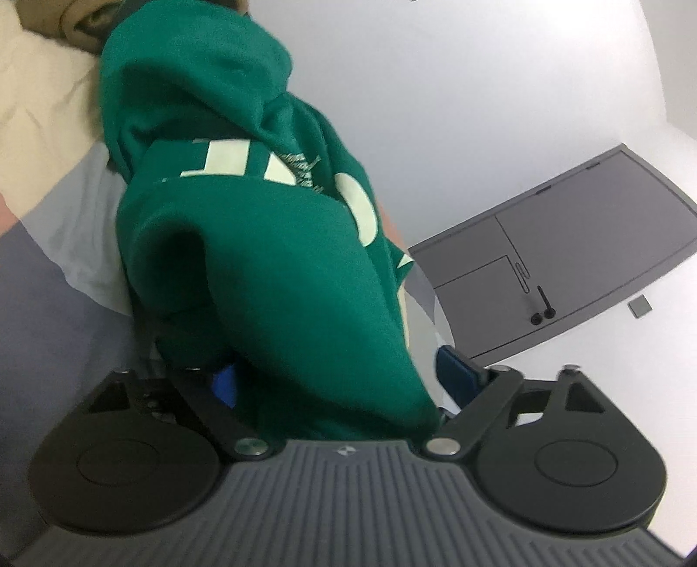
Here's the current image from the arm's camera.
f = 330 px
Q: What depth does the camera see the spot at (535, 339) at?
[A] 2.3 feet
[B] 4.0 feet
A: B
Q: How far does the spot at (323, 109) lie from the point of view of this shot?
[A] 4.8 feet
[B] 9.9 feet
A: A
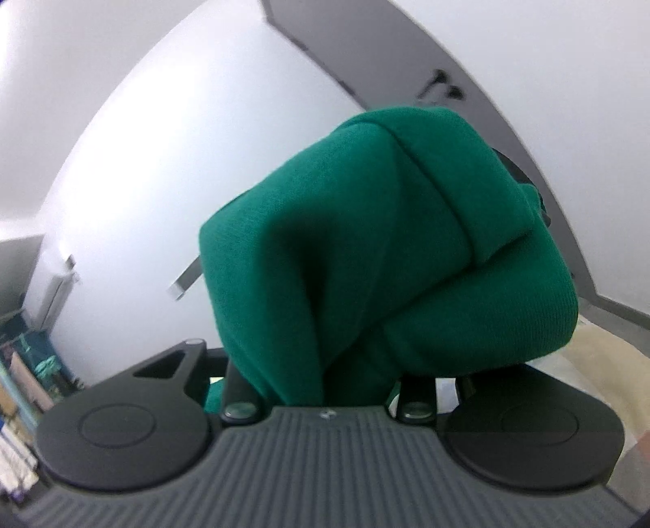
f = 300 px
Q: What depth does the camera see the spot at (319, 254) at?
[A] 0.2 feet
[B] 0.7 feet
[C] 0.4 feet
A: A
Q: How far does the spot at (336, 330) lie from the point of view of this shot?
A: 0.2 feet
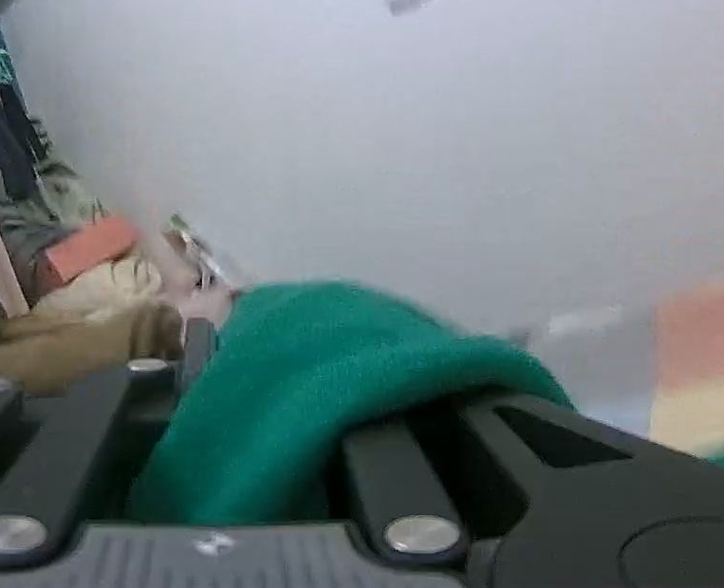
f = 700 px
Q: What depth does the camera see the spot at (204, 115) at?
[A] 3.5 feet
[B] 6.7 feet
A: B
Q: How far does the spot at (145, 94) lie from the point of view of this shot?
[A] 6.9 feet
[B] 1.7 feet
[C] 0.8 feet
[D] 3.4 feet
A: A
